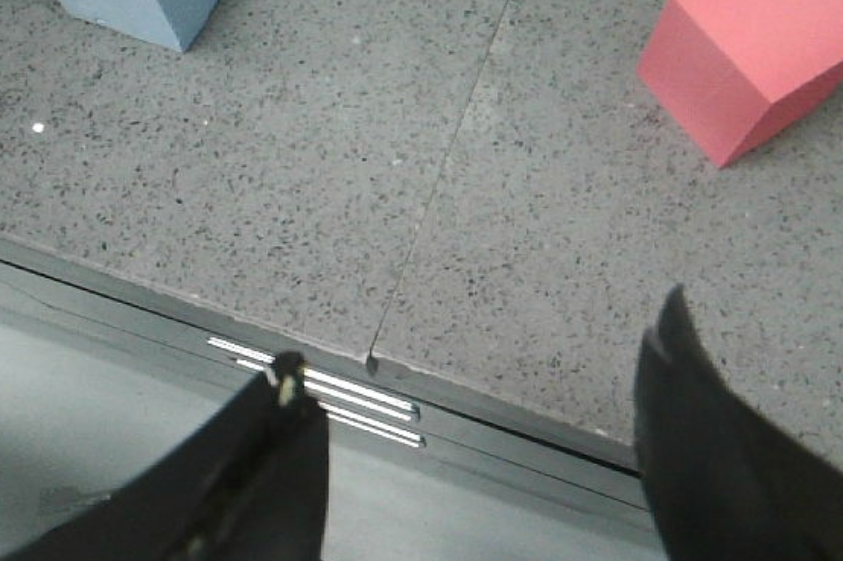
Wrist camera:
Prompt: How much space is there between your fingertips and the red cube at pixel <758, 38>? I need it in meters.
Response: 0.233

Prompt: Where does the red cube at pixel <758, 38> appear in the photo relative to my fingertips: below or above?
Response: above

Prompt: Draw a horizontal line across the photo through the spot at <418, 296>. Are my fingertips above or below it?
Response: below

